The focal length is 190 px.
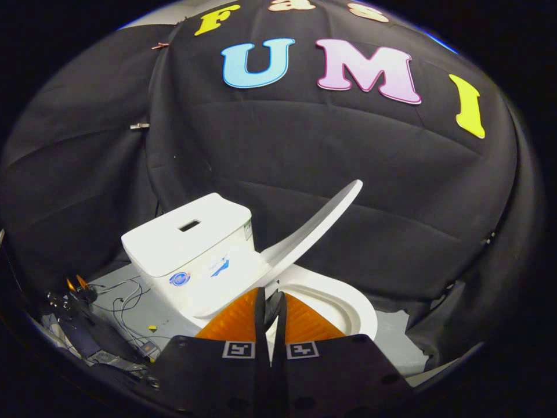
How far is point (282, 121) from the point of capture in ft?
2.06

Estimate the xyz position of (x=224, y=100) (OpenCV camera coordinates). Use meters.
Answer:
(-0.226, -0.547, 0.677)

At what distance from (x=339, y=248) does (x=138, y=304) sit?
1.14 meters

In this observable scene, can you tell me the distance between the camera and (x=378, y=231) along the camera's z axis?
0.64 m

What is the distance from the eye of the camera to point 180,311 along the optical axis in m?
0.36

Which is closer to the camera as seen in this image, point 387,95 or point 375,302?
point 387,95

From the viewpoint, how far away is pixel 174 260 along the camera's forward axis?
35.3cm

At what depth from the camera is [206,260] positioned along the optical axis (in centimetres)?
42.8

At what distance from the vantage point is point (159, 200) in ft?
3.49

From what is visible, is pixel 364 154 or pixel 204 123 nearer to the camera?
pixel 364 154

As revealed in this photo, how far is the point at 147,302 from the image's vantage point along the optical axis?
2.519 feet

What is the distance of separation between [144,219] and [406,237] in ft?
4.75

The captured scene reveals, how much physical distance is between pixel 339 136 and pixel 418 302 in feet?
3.18

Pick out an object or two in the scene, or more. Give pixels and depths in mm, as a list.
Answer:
- black cloth wall (336, 157): 606 mm
- grey floor (160, 317): 704 mm
- tank (188, 252): 384 mm

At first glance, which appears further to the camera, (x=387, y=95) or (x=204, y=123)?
(x=204, y=123)

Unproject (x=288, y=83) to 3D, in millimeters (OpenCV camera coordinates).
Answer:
(42, -523, 548)

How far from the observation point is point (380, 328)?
2.159 feet

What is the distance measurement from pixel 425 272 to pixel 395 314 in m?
0.34
